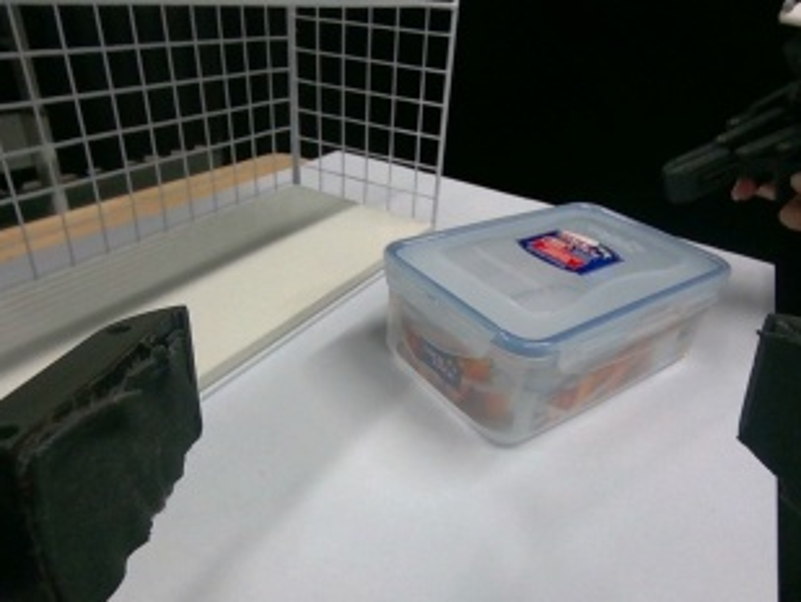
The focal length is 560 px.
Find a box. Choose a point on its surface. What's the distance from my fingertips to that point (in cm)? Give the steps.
Where the fingertips would meet: at (465, 349), depth ≈ 11.4 cm
Box: at (556, 312), depth ≈ 27.6 cm
Forward = object depth - fingertip depth = 27.6 - 11.4 = 16.2 cm
Right of the fingertips ≈ 5.8 cm
Down from the fingertips ≈ -0.7 cm
Distance = √(forward² + right² + down²) = √(16.2² + 5.8² + (-0.7)²) = 17.2 cm
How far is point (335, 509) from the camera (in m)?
0.244
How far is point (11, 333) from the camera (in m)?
0.310
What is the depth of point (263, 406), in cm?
29.7
